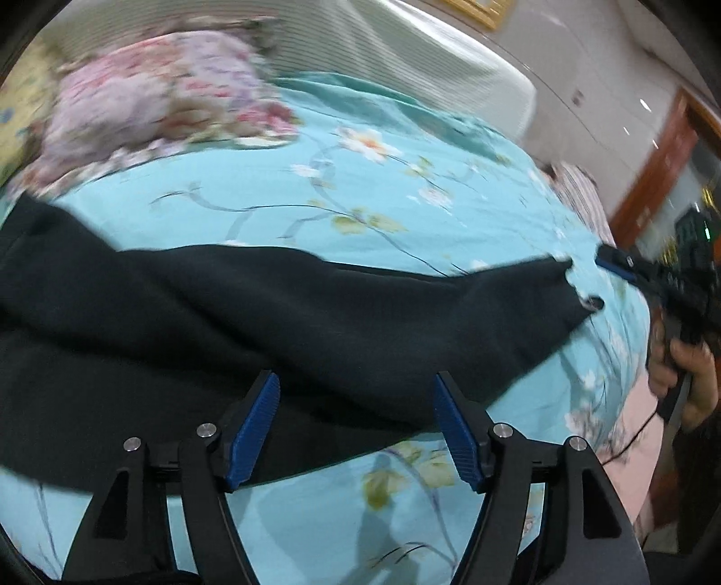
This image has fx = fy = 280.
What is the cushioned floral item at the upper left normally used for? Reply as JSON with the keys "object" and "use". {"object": "pillow", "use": "supporting the head while resting or sleeping"}
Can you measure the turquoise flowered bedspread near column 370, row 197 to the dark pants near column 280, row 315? 22.4 centimeters
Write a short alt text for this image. A dark garment lies on a bed in front of a black gripper with blue pads.
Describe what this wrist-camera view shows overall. A dark piece of clothing is spread across a bed covered in light blue fabric with a flower and branch pattern, with pillows at the far left. The camera's own gripper, black with blue pads, is at the bottom of the view. At the right edge, a hand holds another black device above the side of the bed.
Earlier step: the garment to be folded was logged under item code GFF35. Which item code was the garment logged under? The garment was logged under item code GFF35.
